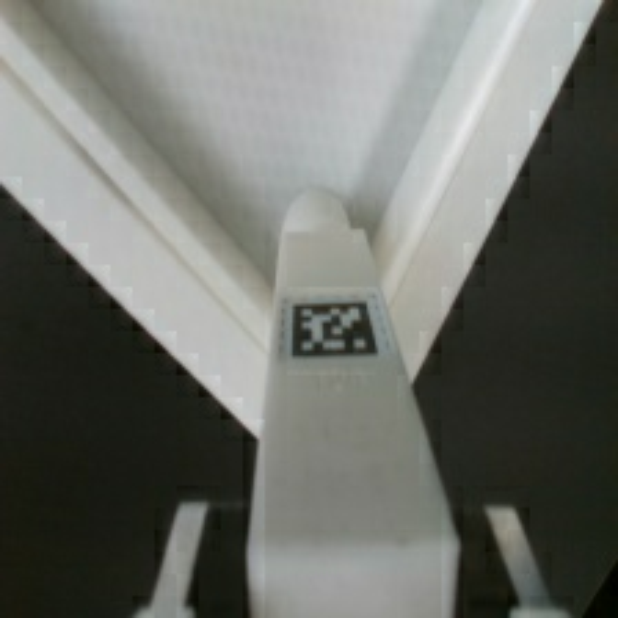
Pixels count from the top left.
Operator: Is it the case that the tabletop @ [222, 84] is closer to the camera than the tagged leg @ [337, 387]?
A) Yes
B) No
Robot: B) No
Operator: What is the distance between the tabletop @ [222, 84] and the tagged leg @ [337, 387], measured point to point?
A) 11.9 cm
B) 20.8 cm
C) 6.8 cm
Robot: A) 11.9 cm
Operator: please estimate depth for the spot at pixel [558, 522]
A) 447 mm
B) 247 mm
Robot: B) 247 mm
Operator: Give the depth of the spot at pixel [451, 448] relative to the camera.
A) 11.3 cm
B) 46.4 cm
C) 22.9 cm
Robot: C) 22.9 cm
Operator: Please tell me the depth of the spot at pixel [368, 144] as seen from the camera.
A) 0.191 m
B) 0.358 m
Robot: A) 0.191 m
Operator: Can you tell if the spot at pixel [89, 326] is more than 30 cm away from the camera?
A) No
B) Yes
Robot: A) No
